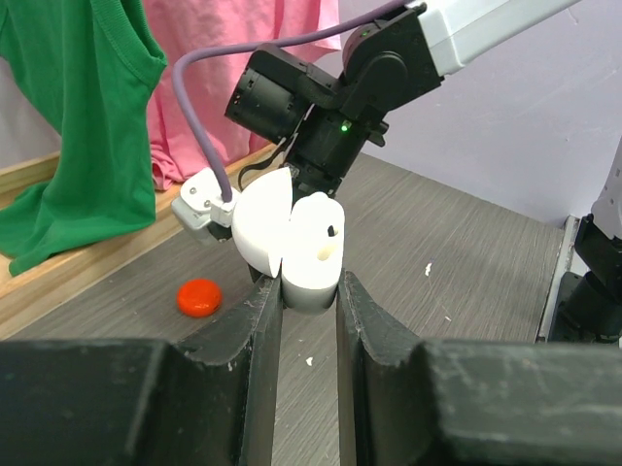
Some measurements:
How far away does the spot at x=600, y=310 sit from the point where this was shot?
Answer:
Approx. 43.2 cm
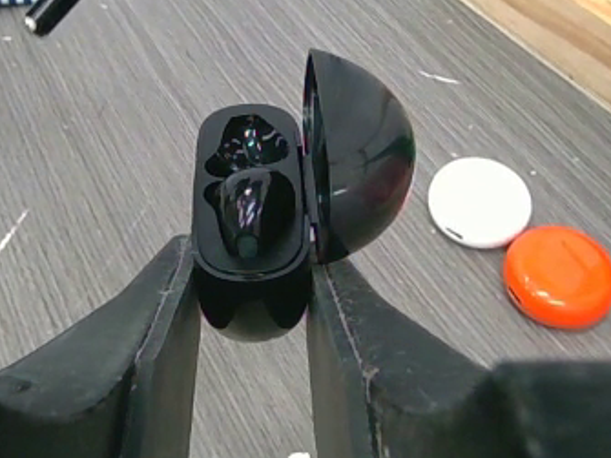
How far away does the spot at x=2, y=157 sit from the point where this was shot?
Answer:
Approx. 37.3 cm
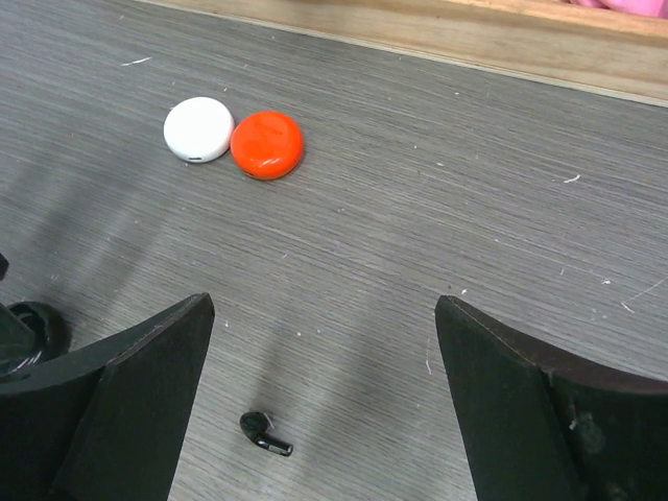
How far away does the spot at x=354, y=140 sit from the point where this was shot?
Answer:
Approx. 29.2 cm
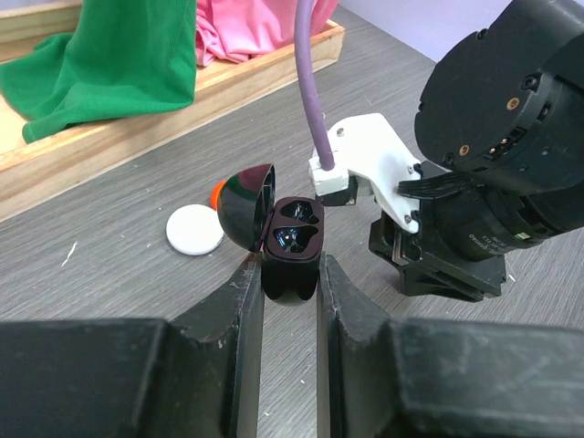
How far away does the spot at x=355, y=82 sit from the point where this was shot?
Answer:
Approx. 55.8 cm
